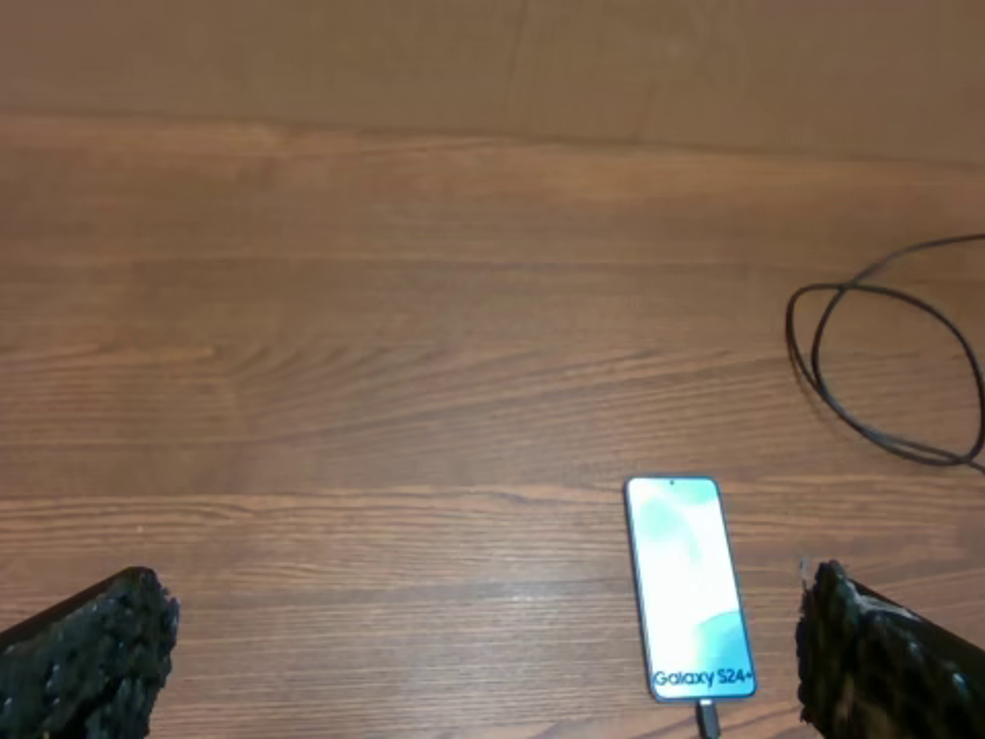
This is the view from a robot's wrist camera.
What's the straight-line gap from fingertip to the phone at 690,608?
Roughly 43.5 centimeters.
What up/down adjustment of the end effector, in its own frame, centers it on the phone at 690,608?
29.5 centimeters down.
